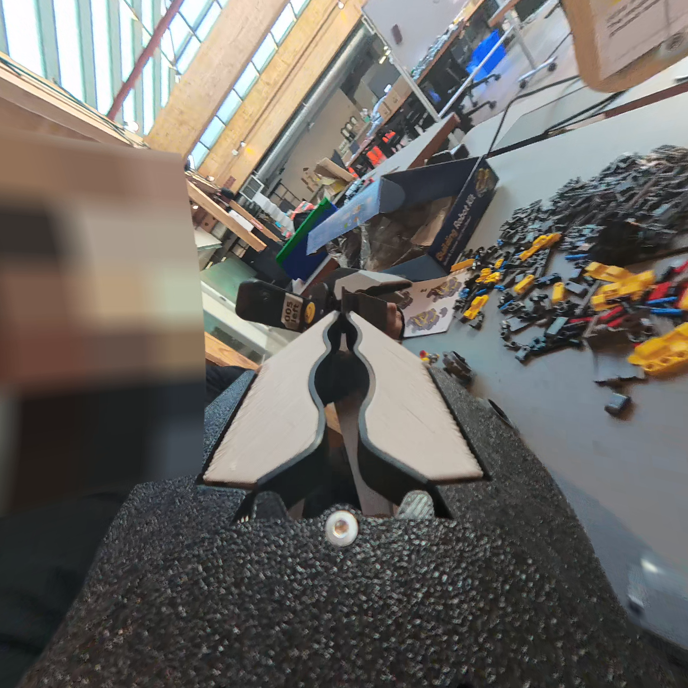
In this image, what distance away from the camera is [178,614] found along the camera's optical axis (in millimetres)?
42

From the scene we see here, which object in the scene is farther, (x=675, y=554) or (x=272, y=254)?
(x=272, y=254)

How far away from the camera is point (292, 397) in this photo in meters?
0.085

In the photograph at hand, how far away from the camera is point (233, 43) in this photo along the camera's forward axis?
4.326 m

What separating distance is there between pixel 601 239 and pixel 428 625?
33.4cm

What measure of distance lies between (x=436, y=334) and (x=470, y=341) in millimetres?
64

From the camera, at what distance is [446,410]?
8.1 centimetres

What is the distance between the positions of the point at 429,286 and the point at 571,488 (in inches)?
14.23

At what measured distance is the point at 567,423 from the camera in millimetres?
219

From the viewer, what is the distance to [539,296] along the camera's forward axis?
28.8 cm

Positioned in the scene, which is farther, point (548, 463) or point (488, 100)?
point (488, 100)

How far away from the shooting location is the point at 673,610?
129 millimetres

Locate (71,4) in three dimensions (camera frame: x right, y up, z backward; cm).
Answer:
(-367.5, 457.4, -389.2)

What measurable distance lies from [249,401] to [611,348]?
0.894 feet

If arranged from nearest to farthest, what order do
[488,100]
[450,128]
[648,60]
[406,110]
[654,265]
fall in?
[654,265] < [648,60] < [450,128] < [406,110] < [488,100]

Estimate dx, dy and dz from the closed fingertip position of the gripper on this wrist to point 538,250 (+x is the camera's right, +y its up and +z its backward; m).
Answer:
(0.230, 0.097, -0.188)

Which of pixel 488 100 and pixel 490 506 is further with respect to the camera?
pixel 488 100

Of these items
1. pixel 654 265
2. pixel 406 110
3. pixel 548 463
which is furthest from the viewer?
pixel 406 110

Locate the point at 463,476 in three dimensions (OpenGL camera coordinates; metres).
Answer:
(0.027, -0.030, -0.065)

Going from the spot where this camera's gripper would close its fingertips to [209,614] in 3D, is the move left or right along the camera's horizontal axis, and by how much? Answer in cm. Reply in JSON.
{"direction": "left", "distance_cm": 1.9}

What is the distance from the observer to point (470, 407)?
8.2 cm

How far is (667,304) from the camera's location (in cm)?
21.0

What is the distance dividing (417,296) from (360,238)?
23.1 cm

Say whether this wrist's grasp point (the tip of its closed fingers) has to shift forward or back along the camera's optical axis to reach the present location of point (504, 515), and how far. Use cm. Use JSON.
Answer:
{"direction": "back", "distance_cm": 9.5}

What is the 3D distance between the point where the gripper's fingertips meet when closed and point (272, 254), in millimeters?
4243

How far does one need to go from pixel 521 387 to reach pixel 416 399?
0.230 metres

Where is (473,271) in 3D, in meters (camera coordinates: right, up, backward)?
(0.192, 0.107, -0.428)
